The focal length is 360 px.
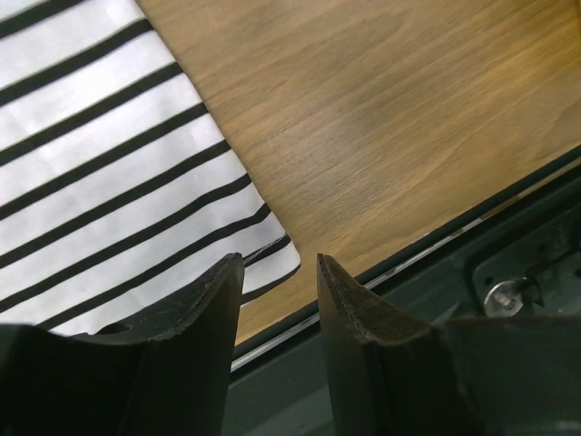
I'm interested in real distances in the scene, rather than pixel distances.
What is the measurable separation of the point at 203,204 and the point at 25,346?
140mm

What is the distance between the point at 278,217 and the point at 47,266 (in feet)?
0.37

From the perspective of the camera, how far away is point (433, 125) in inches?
7.31

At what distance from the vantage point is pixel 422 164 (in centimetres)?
19.2

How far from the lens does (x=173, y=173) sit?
0.535 feet

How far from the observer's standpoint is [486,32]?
0.575ft

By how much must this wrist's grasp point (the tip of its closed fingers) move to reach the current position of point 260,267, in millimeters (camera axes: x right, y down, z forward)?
(-11, 7, 39)

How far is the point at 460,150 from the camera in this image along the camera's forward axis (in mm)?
194

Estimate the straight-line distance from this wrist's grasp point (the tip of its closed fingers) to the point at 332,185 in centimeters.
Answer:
5.6

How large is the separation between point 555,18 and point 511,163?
0.07 metres

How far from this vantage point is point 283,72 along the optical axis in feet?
0.53

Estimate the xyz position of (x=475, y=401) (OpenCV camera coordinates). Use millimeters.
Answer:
(16, 16, 31)

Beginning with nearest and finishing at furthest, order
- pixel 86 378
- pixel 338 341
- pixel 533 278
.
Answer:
pixel 86 378
pixel 338 341
pixel 533 278

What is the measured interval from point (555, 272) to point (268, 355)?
192mm

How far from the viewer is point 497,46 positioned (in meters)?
0.18

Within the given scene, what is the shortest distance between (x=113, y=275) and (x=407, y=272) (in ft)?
0.54

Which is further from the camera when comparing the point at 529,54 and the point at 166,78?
the point at 529,54

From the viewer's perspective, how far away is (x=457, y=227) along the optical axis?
0.703 ft

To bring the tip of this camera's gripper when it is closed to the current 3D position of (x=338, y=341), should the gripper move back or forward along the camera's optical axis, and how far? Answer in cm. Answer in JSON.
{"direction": "back", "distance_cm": 6.3}

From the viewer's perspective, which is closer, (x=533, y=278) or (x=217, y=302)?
(x=217, y=302)

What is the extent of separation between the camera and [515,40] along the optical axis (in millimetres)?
180

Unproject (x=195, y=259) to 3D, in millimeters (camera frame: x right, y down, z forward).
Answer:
(-49, 18, 180)

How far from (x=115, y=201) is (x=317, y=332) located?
13.3 cm

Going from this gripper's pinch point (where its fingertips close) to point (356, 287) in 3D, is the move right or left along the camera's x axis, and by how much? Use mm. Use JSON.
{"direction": "right", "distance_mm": 24}

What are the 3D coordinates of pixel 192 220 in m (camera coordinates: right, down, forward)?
(-0.049, -0.001, 0.173)

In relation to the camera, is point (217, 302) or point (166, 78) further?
point (166, 78)

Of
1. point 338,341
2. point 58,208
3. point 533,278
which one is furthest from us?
point 533,278
